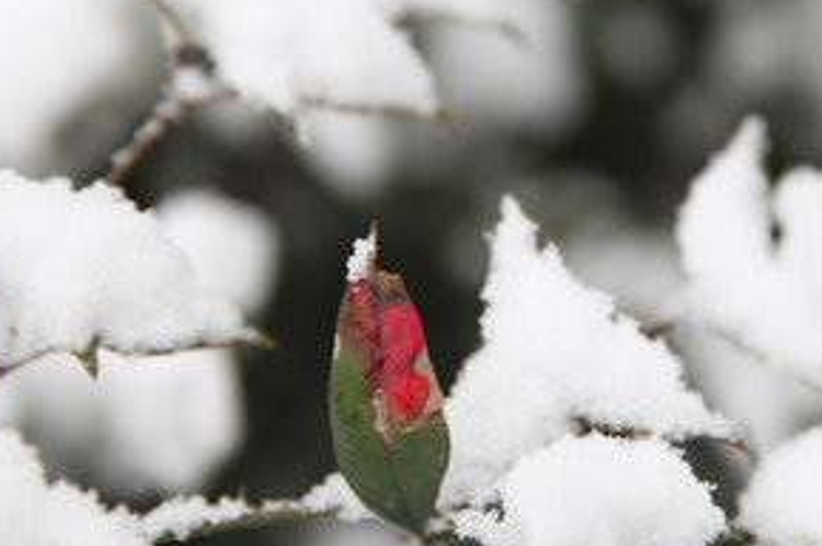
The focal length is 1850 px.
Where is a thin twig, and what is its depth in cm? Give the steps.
Position in the image: (146, 135)
Opposite edges: (106, 183), (180, 98)
Size in the image = sqrt((180 - 106)^2 + (183 - 98)^2) = 113 px
Actual size ≈ 1.8 cm
Distance = focal length * actual size / size in the image = 1850 * 1.8 / 113 = 29.5 cm
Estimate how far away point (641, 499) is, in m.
0.241
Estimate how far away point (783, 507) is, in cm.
26.4
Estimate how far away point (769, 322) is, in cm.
29.0
